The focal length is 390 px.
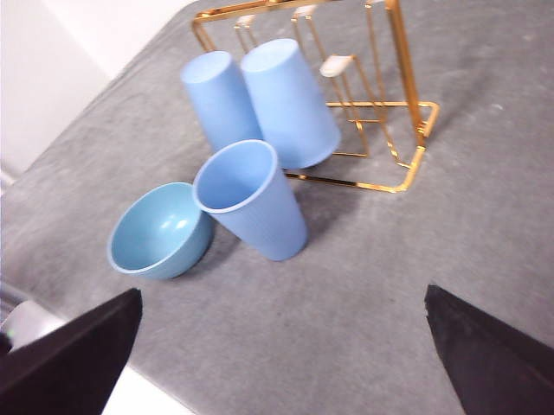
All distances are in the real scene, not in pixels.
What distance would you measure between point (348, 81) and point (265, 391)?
40.3 centimetres

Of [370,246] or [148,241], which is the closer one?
[370,246]

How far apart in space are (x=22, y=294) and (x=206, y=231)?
1.060 feet

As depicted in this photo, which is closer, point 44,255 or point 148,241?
point 148,241

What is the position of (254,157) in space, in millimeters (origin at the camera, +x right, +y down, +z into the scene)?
(-29, -47, 374)

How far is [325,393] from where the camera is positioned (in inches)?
12.01

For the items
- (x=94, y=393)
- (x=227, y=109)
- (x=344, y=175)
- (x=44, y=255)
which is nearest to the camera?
(x=94, y=393)

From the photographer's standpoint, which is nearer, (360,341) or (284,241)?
(360,341)

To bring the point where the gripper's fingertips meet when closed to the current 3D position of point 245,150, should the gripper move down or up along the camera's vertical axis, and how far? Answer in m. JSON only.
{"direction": "up", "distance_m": 0.083}

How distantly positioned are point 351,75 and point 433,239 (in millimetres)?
292

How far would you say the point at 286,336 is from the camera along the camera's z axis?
348 millimetres

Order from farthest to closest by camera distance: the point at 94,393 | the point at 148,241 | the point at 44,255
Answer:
the point at 44,255, the point at 148,241, the point at 94,393

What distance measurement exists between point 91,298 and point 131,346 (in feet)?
1.399

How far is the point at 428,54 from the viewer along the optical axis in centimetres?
50.2

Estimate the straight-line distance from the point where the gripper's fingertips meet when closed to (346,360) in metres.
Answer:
0.219

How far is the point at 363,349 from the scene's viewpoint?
1.029 feet

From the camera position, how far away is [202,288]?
0.423 meters

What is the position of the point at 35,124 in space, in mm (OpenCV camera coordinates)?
(-896, -298, 1417)

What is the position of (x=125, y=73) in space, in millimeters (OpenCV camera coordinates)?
(-370, -311, 920)

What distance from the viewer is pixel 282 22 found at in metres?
0.740

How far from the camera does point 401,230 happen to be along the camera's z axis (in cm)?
36.5

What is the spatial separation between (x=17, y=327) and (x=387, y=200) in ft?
1.627

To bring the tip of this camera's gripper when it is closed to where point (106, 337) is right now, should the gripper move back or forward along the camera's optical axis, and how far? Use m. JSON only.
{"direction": "back", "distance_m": 0.022}

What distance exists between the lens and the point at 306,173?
18.25 inches

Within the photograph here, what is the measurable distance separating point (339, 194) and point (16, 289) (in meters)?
0.488

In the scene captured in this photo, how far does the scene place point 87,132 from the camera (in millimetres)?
804

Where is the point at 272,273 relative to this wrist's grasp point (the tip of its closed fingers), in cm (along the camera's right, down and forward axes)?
(-1.3, 3.9, 27.4)
